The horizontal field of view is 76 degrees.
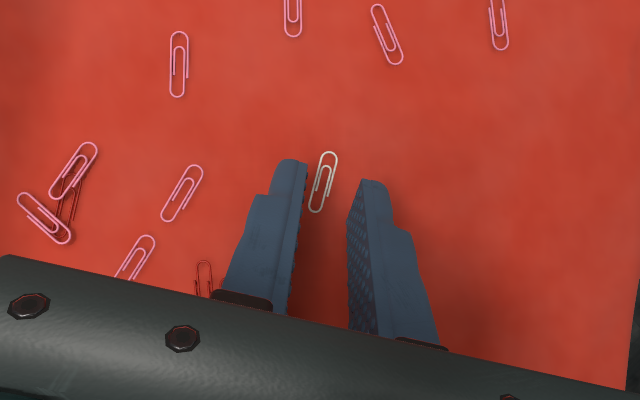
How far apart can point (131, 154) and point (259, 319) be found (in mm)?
134

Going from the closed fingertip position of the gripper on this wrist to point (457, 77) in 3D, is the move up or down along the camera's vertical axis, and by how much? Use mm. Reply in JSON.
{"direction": "up", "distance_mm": 52}

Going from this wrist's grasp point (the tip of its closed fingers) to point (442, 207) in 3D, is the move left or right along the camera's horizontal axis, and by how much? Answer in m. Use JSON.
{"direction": "right", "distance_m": 0.052}

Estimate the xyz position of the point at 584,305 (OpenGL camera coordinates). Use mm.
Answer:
(124, -49, -192)

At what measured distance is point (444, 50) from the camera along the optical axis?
0.598 feet

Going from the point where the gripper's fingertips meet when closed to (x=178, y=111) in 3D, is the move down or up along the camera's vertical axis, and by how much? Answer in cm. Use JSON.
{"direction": "up", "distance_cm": 3.5}

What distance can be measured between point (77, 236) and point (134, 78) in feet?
0.230

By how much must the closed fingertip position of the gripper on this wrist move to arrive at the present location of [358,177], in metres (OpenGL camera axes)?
(0.014, 0.007, -0.028)

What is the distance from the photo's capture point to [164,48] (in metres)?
0.171

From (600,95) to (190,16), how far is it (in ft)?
0.613

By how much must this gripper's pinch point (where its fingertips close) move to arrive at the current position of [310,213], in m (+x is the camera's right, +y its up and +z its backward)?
(-0.007, -0.009, -0.027)

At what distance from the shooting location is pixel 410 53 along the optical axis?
0.181 meters

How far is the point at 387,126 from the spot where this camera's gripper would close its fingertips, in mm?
49

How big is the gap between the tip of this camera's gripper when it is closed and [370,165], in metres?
0.037

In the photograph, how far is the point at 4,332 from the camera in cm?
5.1

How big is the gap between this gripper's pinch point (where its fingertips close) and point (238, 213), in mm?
46

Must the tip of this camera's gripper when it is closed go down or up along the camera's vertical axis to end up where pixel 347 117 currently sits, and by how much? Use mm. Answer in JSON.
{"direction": "up", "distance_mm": 34}

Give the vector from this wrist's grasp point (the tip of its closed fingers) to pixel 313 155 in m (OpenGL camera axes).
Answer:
(-0.006, 0.017, -0.026)

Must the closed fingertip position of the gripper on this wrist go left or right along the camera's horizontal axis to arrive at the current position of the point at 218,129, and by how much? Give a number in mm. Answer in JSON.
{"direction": "left", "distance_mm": 46}

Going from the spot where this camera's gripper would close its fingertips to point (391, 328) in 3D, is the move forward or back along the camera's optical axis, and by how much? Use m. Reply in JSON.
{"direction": "back", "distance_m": 0.065}
